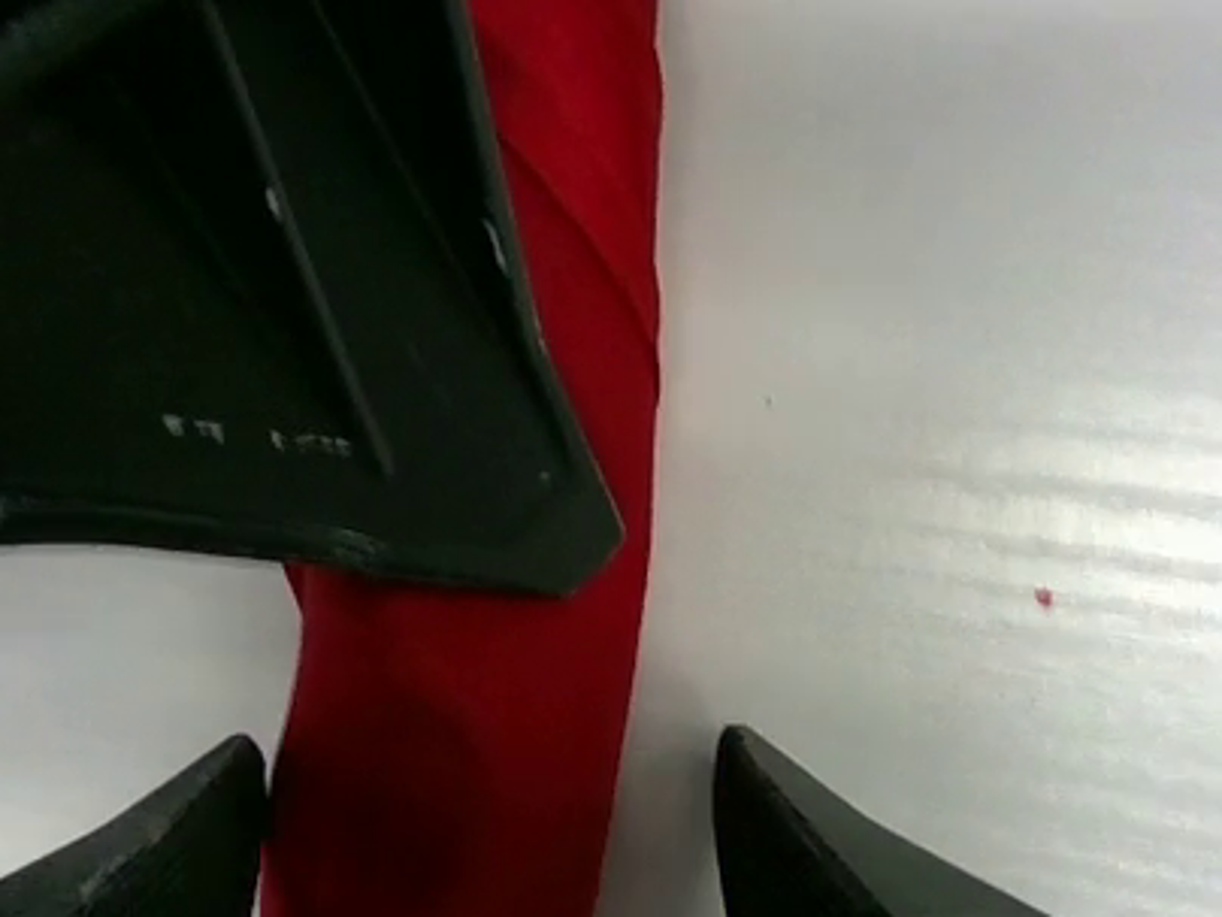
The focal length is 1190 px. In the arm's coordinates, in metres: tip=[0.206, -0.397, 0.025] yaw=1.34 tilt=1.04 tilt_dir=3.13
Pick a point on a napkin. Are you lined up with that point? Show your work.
Napkin: pixel (470, 848)
Where the gripper would land if it went straight down: (481, 758)
Offset right in the picture ~ 0.002 m
Offset up in the picture ~ -0.010 m
Picture right, in the arm's axes = (cos(yaw), sin(yaw)) = (cos(1.34), sin(1.34)) = (0.229, 0.973)
Picture up, in the arm's axes = (-sin(yaw), cos(yaw)) = (-0.973, 0.229)
Move = offset right * picture right + offset up * picture up = 0.002 * (0.229, 0.973) + (-0.010) * (-0.973, 0.229) = (0.010, 0.000) m
Target = tip + move = (0.206, -0.397) + (0.010, 0.000) = (0.216, -0.397) m
Distance to move = sqrt(0.010**2 + 0.000**2) = 0.010 m
Lined up (within 0.02 m)? 0.010 < 0.02, so yes
